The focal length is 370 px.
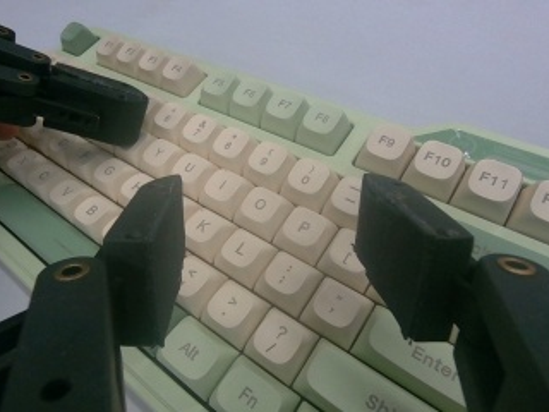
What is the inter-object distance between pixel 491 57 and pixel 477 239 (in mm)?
159

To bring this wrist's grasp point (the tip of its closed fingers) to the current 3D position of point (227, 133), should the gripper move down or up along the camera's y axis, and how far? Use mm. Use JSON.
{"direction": "up", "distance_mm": 38}

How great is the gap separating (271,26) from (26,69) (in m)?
0.18

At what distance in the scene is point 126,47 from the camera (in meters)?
0.21

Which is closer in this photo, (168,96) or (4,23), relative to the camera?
(168,96)

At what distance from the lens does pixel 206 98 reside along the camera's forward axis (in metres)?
0.18

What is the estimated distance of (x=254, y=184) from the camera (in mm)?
155

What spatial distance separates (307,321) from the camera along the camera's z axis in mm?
120

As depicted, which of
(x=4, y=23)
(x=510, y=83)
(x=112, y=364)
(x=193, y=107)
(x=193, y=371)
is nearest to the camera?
(x=112, y=364)

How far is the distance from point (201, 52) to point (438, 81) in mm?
159

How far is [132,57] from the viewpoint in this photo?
0.20 m

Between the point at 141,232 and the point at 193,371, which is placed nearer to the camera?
the point at 141,232

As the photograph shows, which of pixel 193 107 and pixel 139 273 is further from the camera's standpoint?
pixel 193 107

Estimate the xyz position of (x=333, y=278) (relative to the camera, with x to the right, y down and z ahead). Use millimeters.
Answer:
(20, 25, 128)

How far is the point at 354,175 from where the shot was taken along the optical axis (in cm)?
15.1

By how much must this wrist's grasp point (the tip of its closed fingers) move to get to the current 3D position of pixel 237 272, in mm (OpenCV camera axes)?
(-13, 17, 18)

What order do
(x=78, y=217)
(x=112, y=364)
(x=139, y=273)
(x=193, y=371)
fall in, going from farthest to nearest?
1. (x=78, y=217)
2. (x=193, y=371)
3. (x=139, y=273)
4. (x=112, y=364)

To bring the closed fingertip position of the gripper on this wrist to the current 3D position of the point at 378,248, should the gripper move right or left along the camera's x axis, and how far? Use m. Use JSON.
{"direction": "right", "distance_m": 0.024}

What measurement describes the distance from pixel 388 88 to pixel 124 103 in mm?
149

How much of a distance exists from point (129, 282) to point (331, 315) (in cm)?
6.8

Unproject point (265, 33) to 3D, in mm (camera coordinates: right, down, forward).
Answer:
(-7, -126, 272)

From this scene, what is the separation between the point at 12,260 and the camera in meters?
0.15

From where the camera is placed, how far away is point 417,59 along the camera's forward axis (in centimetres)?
23.6

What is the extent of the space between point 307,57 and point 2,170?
0.19 metres

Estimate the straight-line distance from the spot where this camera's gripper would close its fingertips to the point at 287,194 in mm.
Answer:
37

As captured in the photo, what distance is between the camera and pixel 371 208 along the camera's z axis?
0.09m

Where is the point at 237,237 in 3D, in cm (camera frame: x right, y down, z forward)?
(-1.4, 1.2, 13.7)
